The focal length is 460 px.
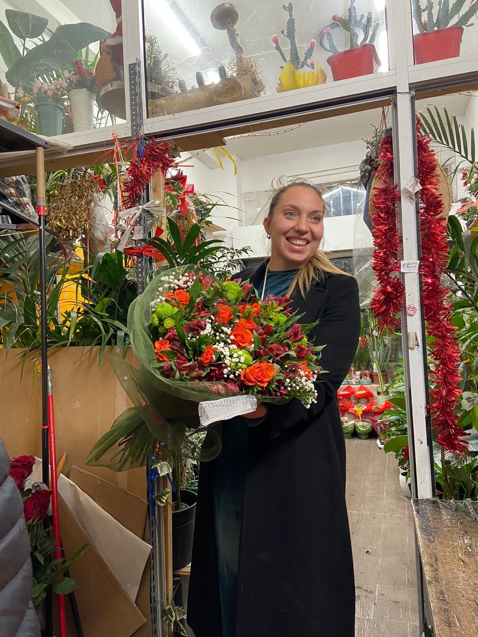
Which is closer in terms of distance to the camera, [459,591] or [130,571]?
[459,591]

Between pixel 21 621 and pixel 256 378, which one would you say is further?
pixel 256 378

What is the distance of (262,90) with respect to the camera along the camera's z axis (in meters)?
1.61

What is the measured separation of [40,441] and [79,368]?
0.33 meters

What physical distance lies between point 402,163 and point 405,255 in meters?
0.29

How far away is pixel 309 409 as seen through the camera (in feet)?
4.02

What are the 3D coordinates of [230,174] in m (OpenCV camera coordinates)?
(-0.13, -2.32, 7.40)

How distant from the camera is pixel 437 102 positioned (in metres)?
5.26

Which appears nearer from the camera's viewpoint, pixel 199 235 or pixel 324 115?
pixel 324 115

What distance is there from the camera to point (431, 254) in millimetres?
1461

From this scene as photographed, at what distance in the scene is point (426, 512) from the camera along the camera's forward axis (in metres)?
1.23

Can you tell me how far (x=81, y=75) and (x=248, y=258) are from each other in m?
4.50

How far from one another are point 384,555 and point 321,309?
2056mm

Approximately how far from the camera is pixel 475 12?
138 cm

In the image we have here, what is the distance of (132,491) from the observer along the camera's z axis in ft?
5.90

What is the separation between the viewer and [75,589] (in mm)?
1679

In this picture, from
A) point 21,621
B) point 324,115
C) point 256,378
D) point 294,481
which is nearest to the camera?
point 21,621

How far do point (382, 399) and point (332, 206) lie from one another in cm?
330

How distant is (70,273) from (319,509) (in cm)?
148

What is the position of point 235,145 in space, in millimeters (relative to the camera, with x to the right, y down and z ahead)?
(-50, -2569, 6859)

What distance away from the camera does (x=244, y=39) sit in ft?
5.34

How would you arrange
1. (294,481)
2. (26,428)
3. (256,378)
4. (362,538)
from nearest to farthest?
(256,378), (294,481), (26,428), (362,538)

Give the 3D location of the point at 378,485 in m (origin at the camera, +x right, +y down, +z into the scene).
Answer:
(1.14, 1.36, 3.75)
